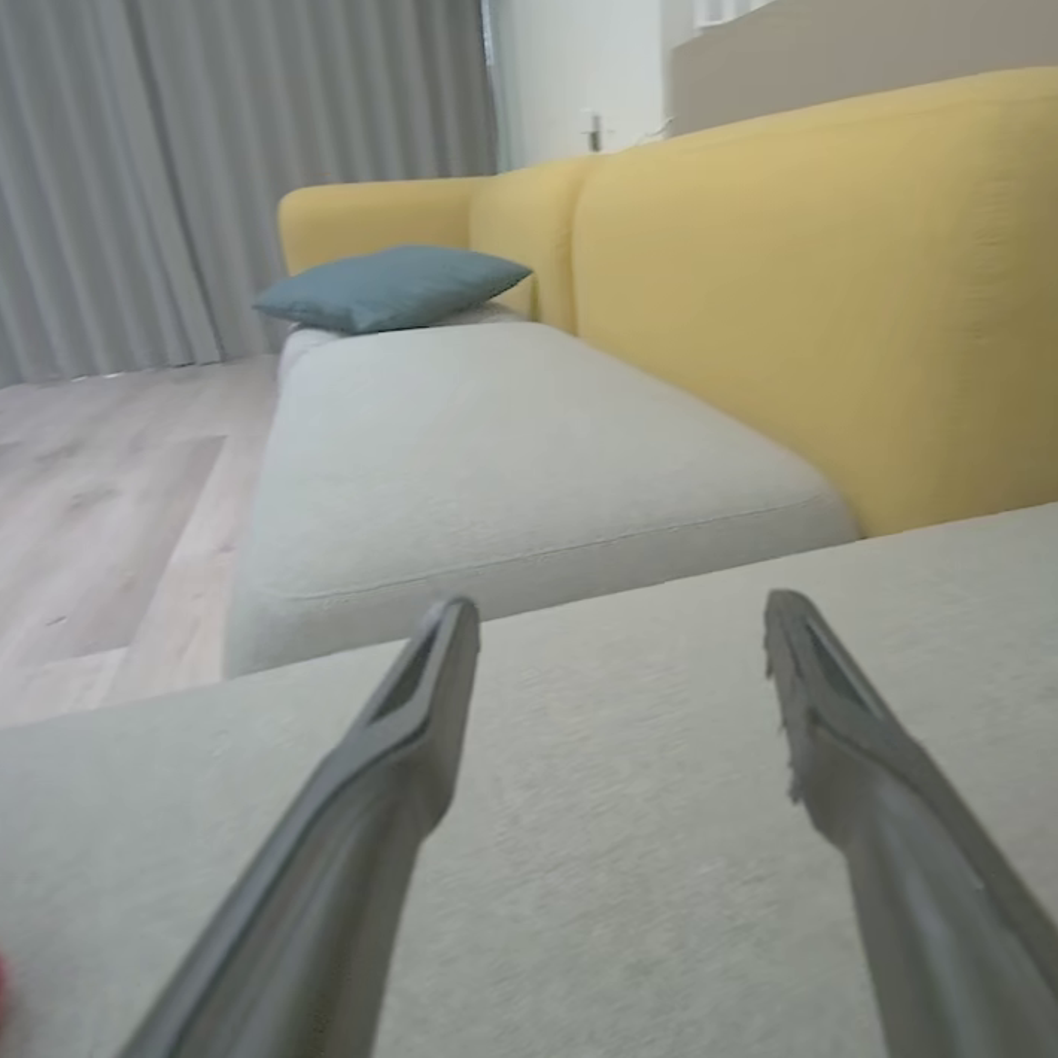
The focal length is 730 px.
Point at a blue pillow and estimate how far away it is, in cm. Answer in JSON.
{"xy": [395, 288], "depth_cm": 155.7}
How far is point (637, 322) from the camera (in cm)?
124.2
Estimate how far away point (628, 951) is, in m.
0.221
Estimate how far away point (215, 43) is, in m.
2.895
